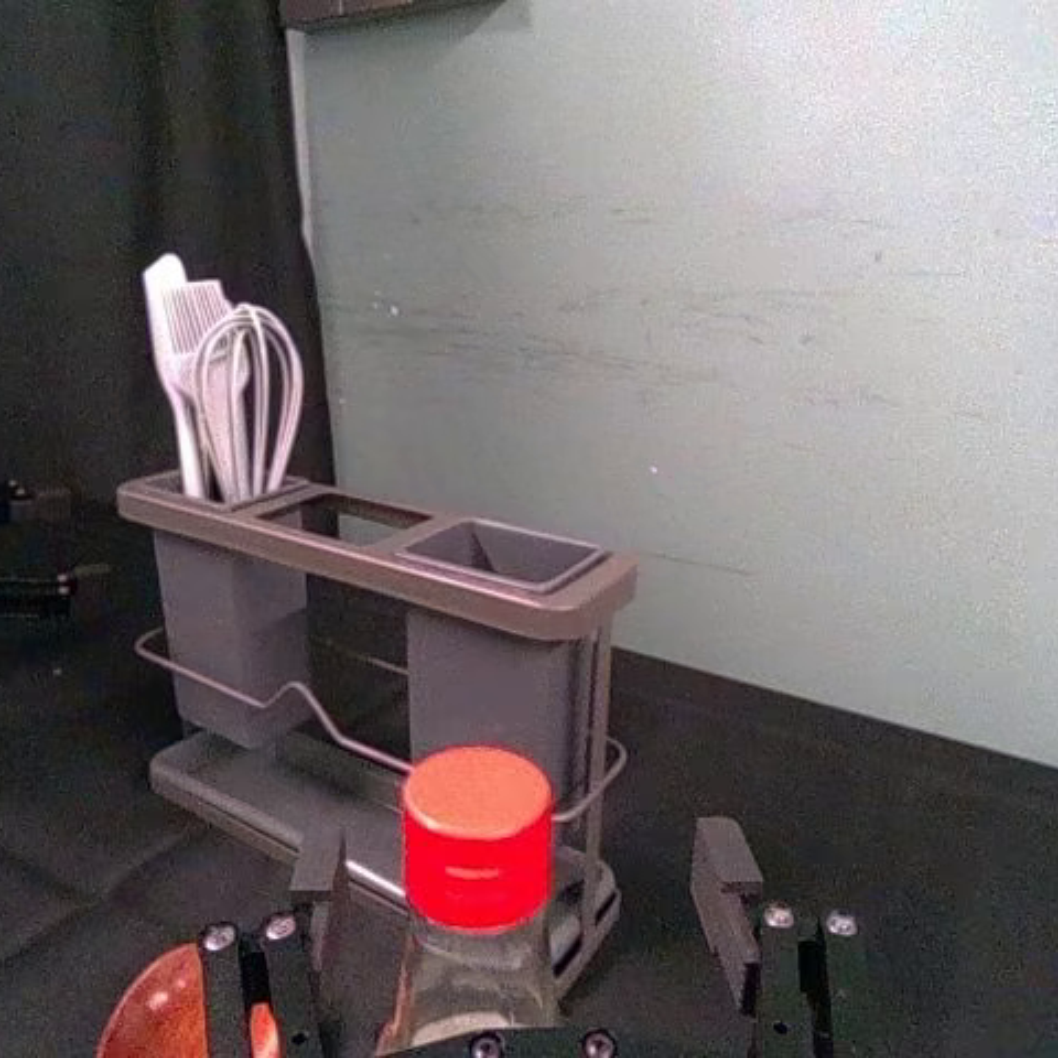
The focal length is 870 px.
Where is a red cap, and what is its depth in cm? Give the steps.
Location: (474, 799)
Edges: (477, 748), (477, 926)
Span in pixels = 926 − 748 = 178 px
True span ≈ 3.4 cm
Distance = focal length × true span ÷ span in pixels = 870 × 3.4 ÷ 178 = 16.6 cm
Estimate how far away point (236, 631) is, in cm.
38.5
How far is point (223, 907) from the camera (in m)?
0.373
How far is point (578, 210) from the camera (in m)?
0.826
